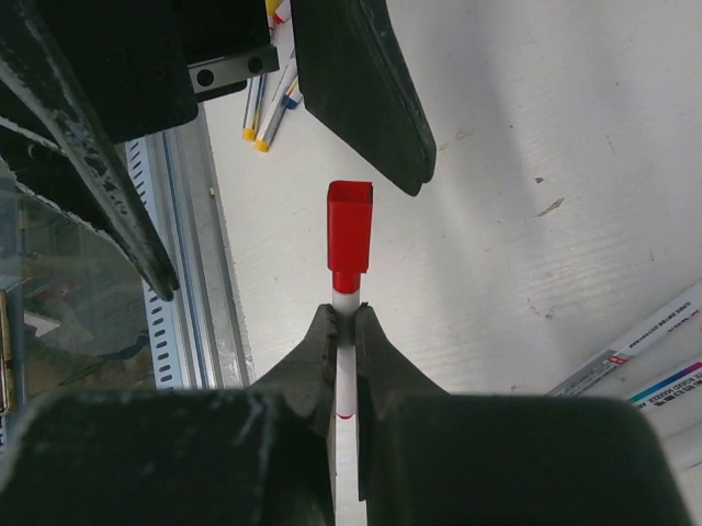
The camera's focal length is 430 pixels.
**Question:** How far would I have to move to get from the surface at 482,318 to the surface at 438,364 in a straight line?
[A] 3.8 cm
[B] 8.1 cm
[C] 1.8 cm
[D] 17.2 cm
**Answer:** [A] 3.8 cm

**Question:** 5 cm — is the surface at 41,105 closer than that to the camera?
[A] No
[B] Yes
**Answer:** [A] No

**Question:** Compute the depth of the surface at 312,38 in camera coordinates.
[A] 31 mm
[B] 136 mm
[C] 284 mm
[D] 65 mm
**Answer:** [B] 136 mm

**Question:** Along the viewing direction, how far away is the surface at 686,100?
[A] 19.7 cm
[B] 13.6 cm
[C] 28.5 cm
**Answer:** [A] 19.7 cm

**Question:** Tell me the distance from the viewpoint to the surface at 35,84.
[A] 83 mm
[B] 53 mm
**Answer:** [A] 83 mm

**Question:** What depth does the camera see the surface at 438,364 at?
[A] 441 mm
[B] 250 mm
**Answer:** [B] 250 mm

